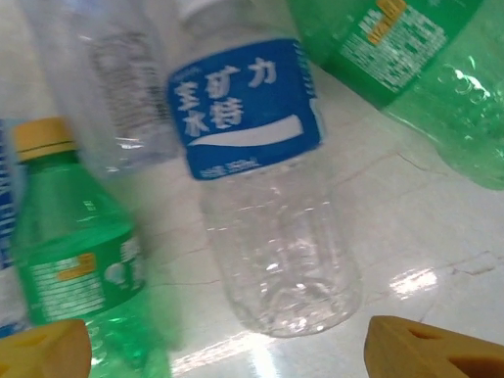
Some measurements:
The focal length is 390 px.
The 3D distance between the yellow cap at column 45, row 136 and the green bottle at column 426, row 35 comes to 162 mm.
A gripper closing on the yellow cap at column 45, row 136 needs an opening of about 16 mm.
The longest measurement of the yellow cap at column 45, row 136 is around 26 mm.
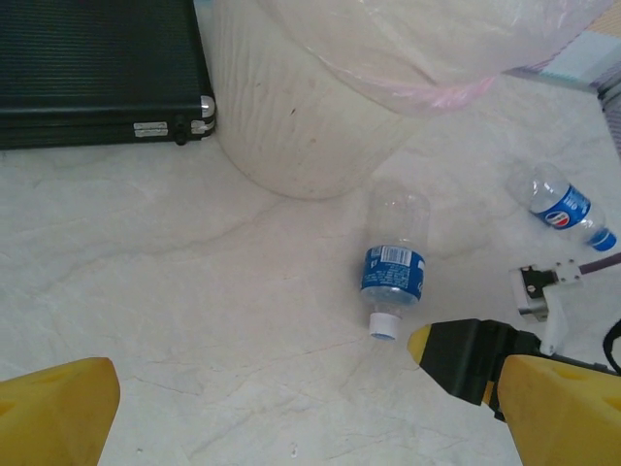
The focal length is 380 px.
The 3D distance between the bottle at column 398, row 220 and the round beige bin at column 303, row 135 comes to 204 mm.
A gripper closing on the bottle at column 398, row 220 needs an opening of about 61 mm.
